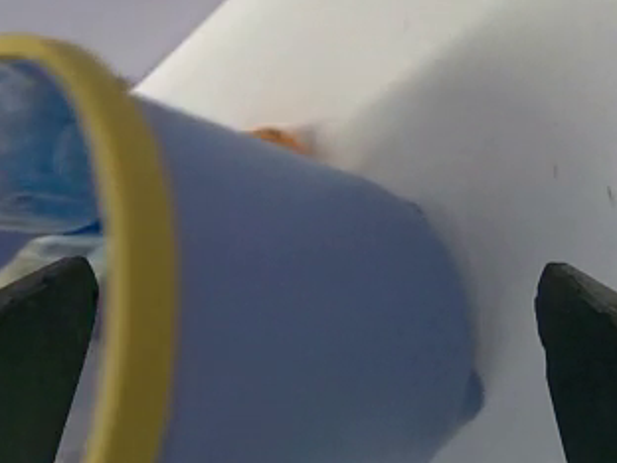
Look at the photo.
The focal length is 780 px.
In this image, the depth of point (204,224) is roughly 303 mm.
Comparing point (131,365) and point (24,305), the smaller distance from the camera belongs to point (24,305).
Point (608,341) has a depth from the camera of 109 mm.
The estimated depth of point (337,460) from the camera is 361 mm.
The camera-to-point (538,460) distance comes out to 427 mm.
